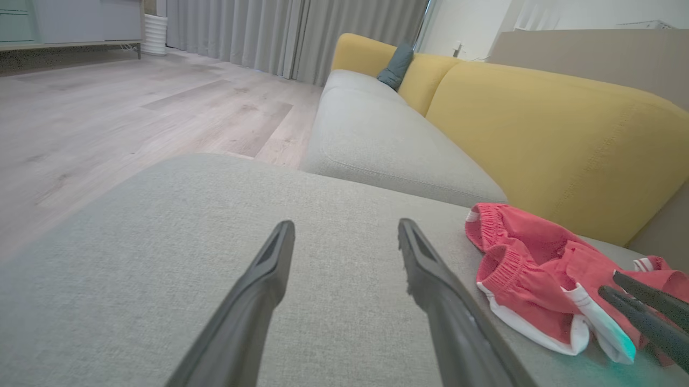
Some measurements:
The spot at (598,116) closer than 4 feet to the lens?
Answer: Yes
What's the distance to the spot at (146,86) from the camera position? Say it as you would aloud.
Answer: Six feet
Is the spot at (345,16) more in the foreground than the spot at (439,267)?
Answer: No
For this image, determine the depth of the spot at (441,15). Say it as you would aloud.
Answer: Eight feet
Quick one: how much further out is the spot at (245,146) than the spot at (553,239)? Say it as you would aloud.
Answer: Three feet
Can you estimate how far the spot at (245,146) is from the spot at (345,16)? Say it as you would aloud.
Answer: Nine feet
